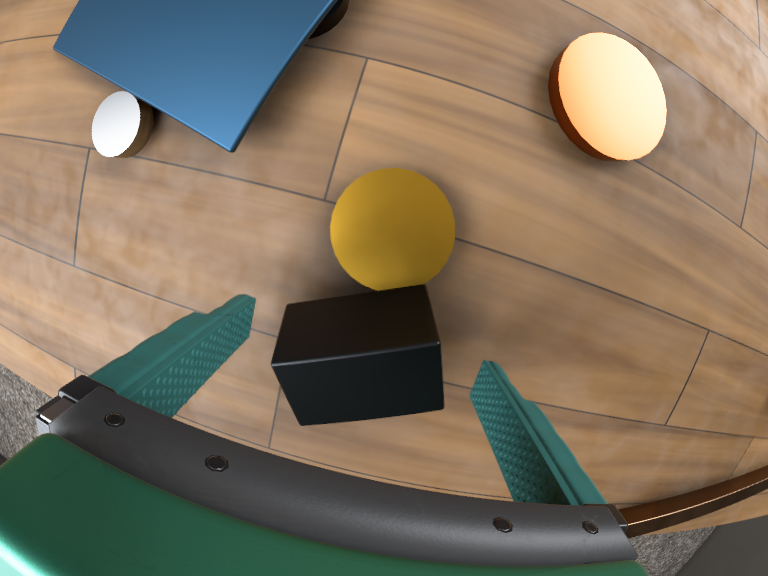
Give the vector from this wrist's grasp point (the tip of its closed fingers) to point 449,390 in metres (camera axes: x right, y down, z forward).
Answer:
(0.053, 0.034, 0.038)

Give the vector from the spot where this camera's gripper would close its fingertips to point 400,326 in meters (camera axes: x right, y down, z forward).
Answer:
(0.018, -0.016, -0.025)

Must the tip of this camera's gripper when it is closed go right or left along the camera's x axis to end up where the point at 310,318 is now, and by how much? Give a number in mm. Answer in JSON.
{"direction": "left", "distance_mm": 28}

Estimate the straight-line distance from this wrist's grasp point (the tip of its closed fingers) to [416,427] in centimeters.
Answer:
8.3

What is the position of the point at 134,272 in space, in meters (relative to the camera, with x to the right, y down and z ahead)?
(-0.173, -0.011, 0.226)

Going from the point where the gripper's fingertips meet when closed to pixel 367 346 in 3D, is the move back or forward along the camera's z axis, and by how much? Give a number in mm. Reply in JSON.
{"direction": "back", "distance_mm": 33}

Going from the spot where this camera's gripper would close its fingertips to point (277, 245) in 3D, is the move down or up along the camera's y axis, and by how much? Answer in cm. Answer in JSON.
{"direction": "up", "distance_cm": 5.9}

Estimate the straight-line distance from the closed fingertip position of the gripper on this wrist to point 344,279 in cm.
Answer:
4.6

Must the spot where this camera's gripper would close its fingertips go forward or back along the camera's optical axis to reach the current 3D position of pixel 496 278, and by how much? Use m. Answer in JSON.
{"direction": "forward", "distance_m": 0.020}

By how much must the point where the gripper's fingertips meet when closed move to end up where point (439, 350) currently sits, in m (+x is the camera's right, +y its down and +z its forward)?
(0.035, -0.006, -0.035)

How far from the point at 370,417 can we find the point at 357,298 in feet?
0.210

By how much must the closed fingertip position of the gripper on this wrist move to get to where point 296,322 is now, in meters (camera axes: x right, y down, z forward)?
(-0.036, -0.016, -0.011)

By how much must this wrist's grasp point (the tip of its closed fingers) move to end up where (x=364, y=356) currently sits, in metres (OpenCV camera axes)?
(0.001, -0.003, -0.036)

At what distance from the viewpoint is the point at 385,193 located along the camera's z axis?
199mm

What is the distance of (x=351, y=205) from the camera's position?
20.1 cm

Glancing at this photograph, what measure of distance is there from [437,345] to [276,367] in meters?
0.075

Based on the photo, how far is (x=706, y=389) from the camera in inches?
9.71

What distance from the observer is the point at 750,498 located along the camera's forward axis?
11.47 inches

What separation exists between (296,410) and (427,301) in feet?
0.291

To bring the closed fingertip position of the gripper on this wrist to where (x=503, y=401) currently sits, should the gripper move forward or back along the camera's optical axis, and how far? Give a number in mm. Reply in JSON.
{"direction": "back", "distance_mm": 43}
